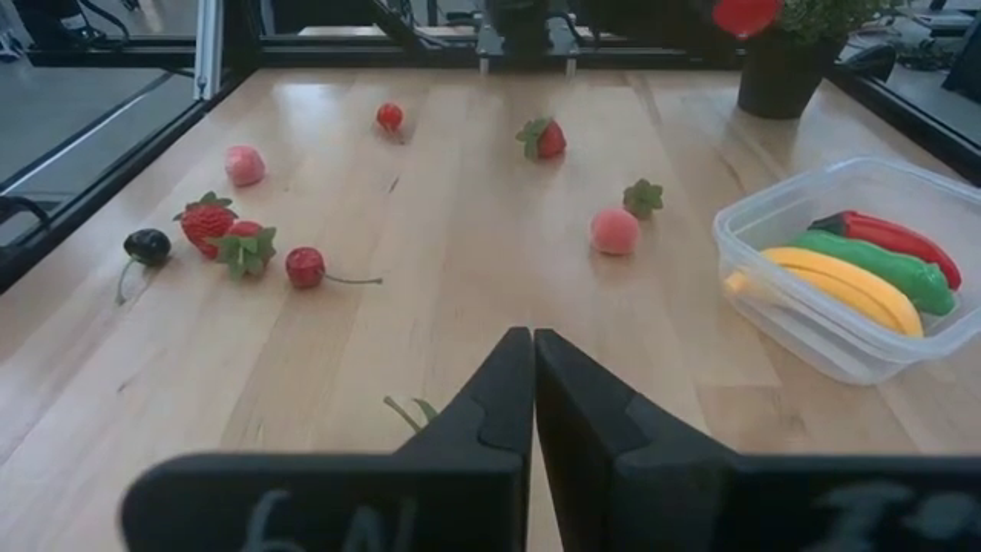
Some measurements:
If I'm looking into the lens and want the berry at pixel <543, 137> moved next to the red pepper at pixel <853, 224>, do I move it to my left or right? left
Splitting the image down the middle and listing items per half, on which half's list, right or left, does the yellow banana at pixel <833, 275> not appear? left
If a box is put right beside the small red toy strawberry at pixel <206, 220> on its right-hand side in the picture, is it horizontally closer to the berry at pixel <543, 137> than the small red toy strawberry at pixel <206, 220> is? yes
